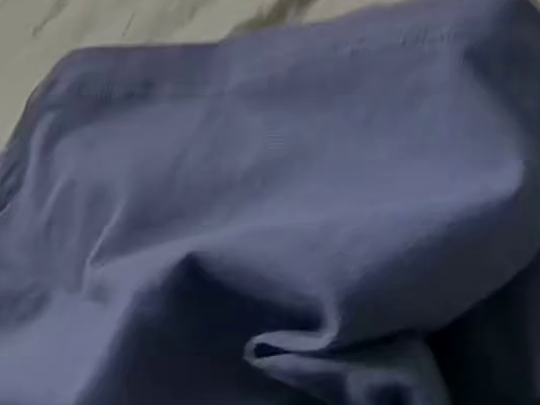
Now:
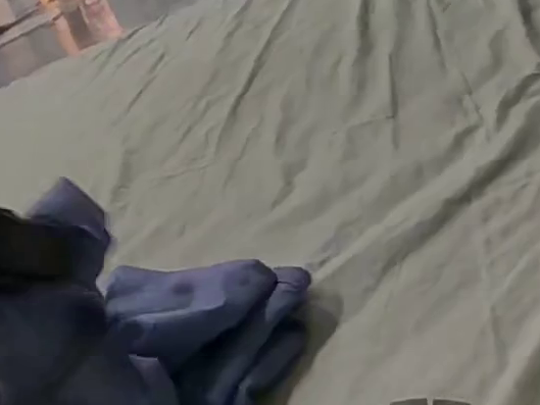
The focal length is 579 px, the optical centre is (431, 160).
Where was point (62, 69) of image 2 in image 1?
out of view
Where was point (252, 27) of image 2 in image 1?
out of view
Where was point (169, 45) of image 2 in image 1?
out of view
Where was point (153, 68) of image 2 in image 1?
out of view
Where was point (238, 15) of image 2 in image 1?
out of view
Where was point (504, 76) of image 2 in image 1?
out of view
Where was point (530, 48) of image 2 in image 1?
out of view
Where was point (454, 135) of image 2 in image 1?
out of view
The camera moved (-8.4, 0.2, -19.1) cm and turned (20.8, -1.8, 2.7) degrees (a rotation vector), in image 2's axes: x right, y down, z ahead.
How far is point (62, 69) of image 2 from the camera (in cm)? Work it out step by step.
In image 1: out of view, so can't triangulate
Depth ≈ 117.5 cm
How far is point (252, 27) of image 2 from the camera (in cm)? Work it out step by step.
In image 1: out of view, so can't triangulate
Depth ≈ 92.4 cm
